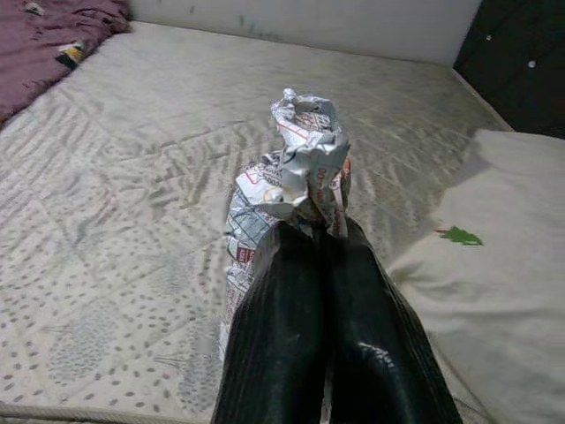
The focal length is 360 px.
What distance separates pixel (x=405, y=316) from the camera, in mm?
~63 millimeters.
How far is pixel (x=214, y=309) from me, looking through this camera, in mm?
~470 millimeters.
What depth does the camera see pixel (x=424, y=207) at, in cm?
~69.8 centimeters.
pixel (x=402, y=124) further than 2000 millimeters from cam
No.
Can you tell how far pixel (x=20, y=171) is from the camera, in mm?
~623 millimeters.
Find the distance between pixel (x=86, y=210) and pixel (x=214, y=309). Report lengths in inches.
~11.0 inches.
